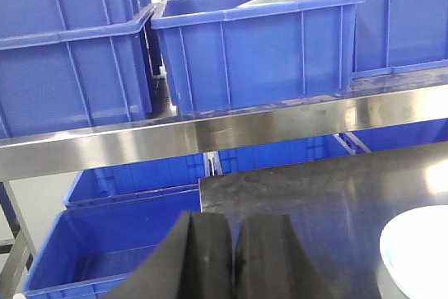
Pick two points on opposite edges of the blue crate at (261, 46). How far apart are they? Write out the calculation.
Actual size ~ 31.9 cm
Endpoints: (163, 58), (353, 36)
Size in pixels = sqrt((353 - 163)**2 + (58 - 36)**2) = 191 px
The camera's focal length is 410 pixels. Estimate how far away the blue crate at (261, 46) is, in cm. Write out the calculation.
Distance from the camera = focal length * actual size / size in pixels = 410 * 31.9 / 191 = 68.5 cm
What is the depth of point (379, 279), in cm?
42.7
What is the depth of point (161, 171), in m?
1.425
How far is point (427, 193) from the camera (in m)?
0.563
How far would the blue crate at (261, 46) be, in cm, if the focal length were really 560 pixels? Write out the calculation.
Distance from the camera = focal length * actual size / size in pixels = 560 * 31.9 / 191 = 93.5 cm
